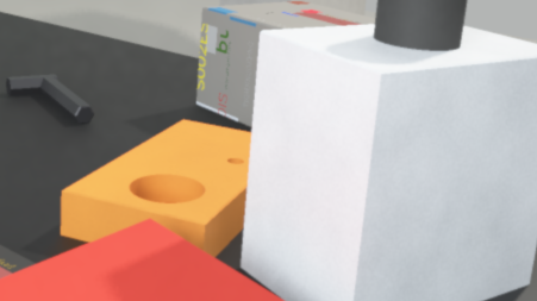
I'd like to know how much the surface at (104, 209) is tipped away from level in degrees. 90
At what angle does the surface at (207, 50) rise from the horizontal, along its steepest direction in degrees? 90
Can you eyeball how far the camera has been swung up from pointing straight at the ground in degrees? 71
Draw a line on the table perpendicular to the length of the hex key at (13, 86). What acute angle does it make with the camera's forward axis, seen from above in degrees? 57
